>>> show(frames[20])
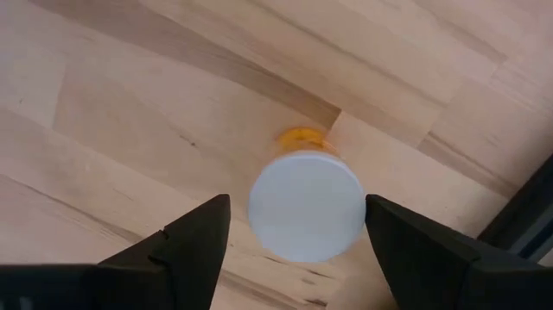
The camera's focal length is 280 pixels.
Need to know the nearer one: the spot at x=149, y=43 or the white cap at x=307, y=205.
the white cap at x=307, y=205

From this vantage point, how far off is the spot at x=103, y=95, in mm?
166 millimetres

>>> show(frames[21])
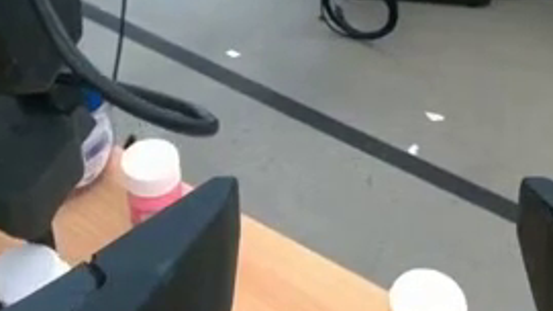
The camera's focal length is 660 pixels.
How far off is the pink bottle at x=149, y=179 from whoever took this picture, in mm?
450 millimetres

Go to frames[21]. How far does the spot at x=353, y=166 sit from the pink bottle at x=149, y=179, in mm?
1504 millimetres

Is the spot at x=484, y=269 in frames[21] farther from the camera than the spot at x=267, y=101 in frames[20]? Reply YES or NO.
YES

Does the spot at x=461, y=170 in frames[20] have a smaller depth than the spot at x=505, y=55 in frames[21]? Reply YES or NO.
YES

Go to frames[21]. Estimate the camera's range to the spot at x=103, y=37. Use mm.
2400 millimetres

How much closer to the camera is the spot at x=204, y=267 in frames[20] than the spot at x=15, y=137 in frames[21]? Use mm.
220 millimetres

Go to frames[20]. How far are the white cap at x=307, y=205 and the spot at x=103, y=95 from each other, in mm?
142 millimetres

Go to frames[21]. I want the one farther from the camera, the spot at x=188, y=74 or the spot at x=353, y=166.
the spot at x=188, y=74

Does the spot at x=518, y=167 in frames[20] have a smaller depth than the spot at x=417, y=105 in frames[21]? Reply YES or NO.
YES

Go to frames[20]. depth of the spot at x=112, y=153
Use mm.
177 millimetres

